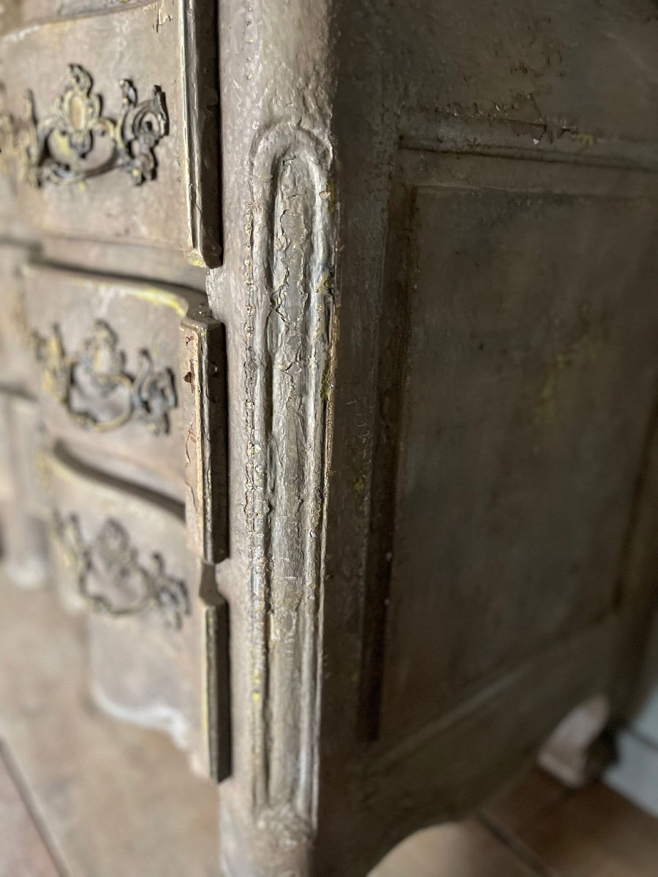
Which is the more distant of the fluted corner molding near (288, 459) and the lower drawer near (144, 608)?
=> the lower drawer
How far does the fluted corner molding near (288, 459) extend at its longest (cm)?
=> 43.0 cm
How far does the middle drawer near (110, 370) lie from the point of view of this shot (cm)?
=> 75.1 cm
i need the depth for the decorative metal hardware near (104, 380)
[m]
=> 0.756 m
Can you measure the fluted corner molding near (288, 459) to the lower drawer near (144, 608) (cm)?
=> 26.8 cm
